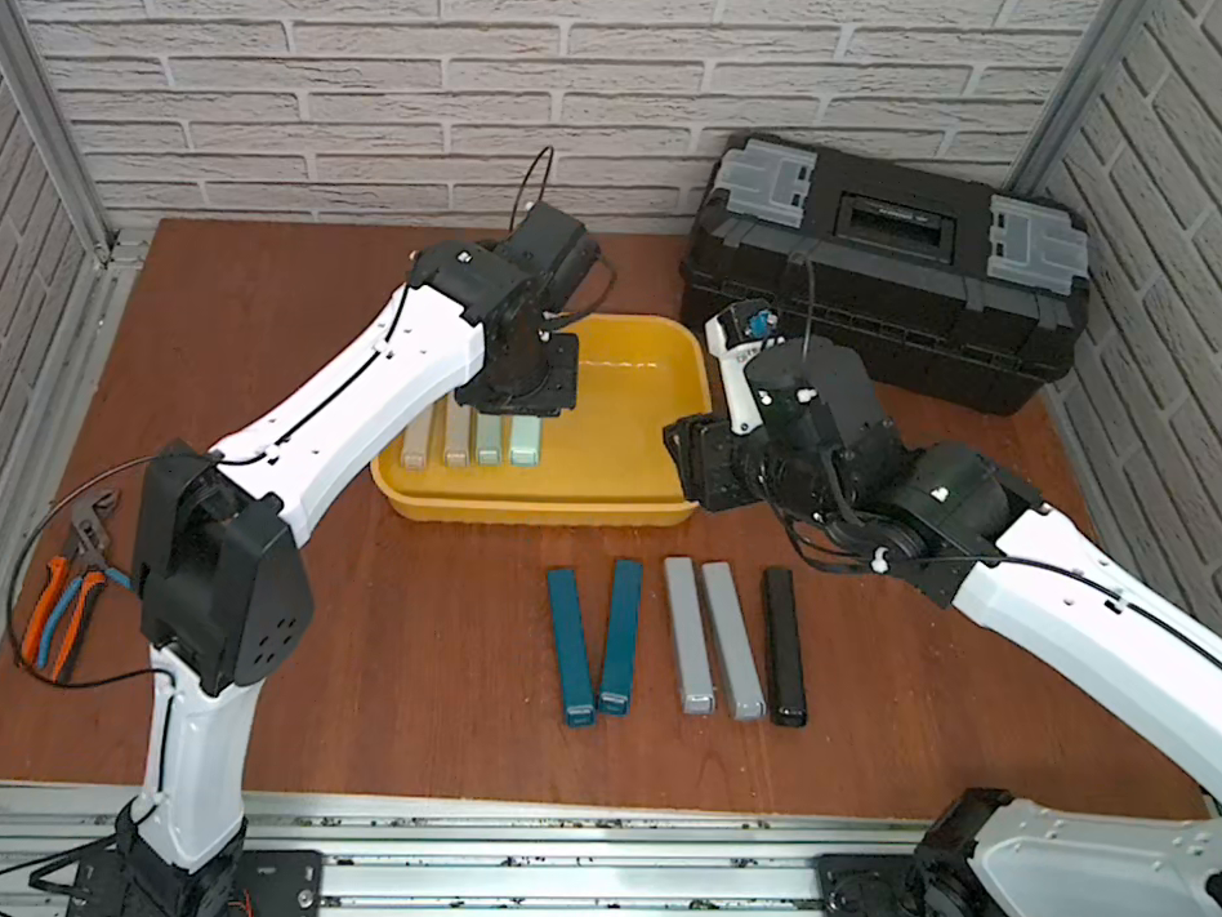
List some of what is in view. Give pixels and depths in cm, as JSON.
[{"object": "black folding pruner", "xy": [780, 586], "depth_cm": 90.1}, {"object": "black plastic toolbox", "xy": [966, 293], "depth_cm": 95.7}]
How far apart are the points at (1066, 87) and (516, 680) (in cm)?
89.7
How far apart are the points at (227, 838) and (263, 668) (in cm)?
21.5
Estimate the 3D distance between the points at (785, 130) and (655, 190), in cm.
17.5
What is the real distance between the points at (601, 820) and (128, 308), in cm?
81.0
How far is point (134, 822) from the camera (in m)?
0.65
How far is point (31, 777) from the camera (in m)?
0.82
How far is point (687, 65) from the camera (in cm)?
107.8
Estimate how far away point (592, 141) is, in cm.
115.3
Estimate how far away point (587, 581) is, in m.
0.94
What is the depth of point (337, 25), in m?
1.04
